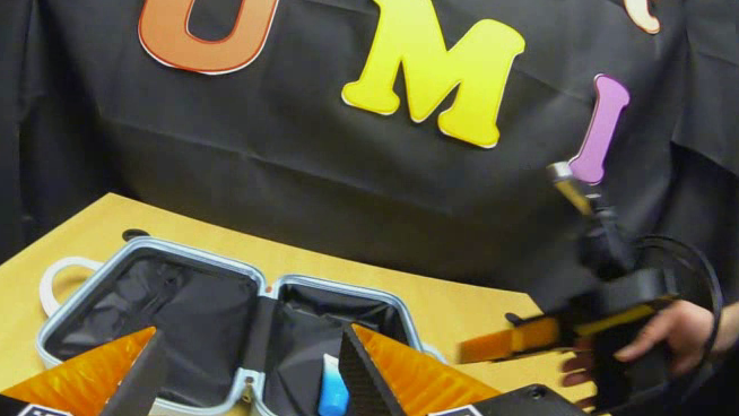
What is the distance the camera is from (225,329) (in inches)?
15.54

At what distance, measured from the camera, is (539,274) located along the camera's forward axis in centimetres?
91.3

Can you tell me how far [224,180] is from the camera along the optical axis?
0.67 meters

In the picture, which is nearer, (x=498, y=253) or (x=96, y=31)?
(x=96, y=31)

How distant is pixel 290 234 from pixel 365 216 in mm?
163

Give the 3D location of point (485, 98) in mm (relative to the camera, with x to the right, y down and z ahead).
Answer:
(252, -243, 690)

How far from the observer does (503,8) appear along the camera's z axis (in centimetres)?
62.9

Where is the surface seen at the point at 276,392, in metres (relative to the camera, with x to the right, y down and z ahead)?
(-0.092, 0.250, 0.363)

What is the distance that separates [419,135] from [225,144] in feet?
1.25

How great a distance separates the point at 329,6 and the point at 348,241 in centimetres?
54.5

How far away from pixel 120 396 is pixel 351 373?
86 millimetres

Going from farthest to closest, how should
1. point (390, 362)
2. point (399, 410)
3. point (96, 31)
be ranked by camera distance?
point (96, 31) → point (390, 362) → point (399, 410)

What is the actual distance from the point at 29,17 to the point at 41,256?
0.59m

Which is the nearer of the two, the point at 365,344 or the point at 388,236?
the point at 365,344

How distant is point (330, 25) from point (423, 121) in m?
0.27

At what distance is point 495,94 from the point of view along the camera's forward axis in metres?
0.69

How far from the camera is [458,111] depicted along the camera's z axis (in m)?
0.69

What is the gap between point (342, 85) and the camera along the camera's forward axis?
63.4 cm

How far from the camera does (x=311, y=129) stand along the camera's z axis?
65.7 centimetres

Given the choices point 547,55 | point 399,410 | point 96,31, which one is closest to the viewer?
point 399,410

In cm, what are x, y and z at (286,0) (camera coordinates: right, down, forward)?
(-12.8, -43.8, 55.4)

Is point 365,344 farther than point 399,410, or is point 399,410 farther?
point 365,344

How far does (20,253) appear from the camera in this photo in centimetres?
34.6
